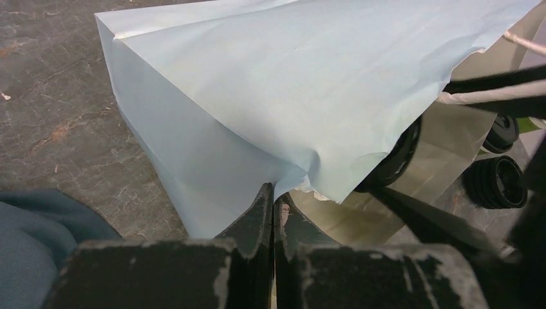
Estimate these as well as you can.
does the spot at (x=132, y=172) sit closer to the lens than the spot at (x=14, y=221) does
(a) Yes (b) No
(b) No
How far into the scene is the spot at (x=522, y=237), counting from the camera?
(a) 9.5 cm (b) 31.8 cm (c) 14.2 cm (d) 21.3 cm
(c) 14.2 cm
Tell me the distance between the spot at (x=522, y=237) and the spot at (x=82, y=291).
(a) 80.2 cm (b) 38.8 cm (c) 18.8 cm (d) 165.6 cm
(c) 18.8 cm
